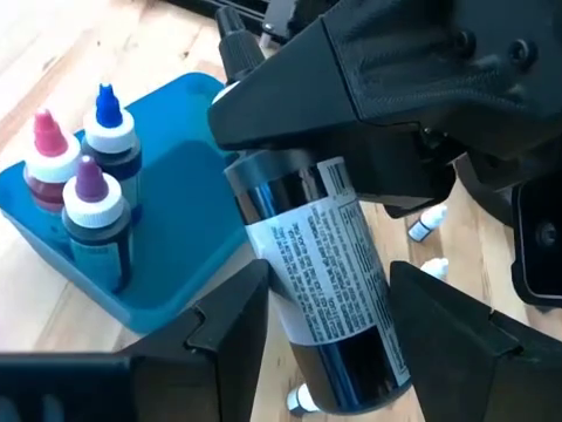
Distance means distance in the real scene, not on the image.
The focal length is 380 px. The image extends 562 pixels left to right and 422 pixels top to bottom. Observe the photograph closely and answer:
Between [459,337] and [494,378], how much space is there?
10 mm

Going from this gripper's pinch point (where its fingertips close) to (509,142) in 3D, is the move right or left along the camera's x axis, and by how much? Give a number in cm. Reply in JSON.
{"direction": "right", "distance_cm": 3.9}

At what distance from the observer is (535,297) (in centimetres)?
12.1

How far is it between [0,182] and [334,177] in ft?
0.713

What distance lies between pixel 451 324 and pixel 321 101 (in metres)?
0.055

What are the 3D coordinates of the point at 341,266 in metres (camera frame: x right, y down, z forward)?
(0.016, 0.014, 0.097)

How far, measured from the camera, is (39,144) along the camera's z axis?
19.8 cm

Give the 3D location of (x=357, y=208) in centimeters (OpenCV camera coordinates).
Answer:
(2.1, -0.1, 10.4)

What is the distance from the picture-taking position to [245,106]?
9.4cm

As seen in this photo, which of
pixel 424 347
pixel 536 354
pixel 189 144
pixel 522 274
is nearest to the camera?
pixel 536 354

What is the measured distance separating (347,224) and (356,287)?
0.65 inches

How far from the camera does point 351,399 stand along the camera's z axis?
9.7cm

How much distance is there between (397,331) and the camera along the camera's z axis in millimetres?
97

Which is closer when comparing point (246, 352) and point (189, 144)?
point (246, 352)

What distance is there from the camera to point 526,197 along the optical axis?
0.128m

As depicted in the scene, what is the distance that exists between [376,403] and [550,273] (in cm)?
7.1

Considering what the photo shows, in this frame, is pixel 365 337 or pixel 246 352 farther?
pixel 365 337

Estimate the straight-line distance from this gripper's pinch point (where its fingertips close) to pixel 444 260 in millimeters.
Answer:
233

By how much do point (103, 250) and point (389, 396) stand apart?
0.576 feet

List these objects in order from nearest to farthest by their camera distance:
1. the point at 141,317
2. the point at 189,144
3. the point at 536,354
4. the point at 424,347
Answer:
the point at 536,354 → the point at 424,347 → the point at 141,317 → the point at 189,144

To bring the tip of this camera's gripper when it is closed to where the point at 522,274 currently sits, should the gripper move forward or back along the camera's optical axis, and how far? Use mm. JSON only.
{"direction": "forward", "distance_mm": 19}

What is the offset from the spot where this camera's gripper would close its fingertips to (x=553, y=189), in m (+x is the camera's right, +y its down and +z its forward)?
(0.072, -0.027, 0.008)

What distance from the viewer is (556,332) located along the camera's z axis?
354mm

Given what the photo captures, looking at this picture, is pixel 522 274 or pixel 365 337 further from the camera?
pixel 522 274

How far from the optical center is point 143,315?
0.739 feet

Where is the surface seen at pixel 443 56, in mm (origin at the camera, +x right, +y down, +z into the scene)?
(38, -36, 85)

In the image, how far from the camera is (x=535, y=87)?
0.241 feet
